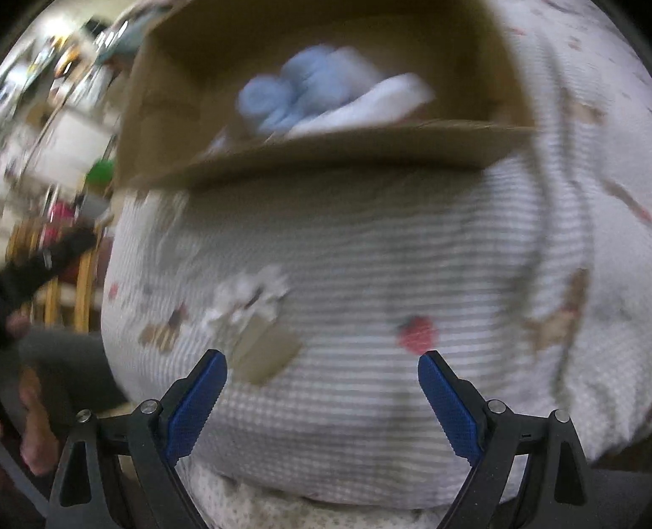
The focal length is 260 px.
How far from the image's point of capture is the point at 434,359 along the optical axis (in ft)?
0.31

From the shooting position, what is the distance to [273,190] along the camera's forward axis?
0.19 metres

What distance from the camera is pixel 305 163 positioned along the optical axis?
6.15 inches

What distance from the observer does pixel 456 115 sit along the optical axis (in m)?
0.16

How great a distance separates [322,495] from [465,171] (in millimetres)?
241

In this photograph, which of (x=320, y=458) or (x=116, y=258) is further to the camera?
(x=116, y=258)

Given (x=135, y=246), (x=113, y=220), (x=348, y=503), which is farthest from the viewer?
(x=113, y=220)

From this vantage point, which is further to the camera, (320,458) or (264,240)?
(264,240)

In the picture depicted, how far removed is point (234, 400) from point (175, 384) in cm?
9.3

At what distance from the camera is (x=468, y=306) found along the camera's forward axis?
0.432ft

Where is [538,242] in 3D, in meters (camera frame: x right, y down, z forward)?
(0.124, -0.016, 0.113)

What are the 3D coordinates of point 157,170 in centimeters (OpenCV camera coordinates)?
(-15.8, -9.2, 19.6)

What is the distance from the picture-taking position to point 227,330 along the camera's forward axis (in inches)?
7.03

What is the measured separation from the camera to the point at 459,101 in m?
0.15

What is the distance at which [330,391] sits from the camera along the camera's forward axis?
0.14 metres

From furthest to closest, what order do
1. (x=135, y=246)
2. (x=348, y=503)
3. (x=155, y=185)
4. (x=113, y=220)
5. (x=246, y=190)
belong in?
(x=113, y=220)
(x=135, y=246)
(x=246, y=190)
(x=155, y=185)
(x=348, y=503)

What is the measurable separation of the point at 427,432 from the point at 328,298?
103 mm

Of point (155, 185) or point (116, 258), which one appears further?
point (116, 258)

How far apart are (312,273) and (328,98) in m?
0.12

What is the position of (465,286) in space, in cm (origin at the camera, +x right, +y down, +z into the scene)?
(8.0, 1.2, 13.4)

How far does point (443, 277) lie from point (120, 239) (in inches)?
14.61

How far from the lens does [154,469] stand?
0.04m

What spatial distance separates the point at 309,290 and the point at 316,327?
0.02m
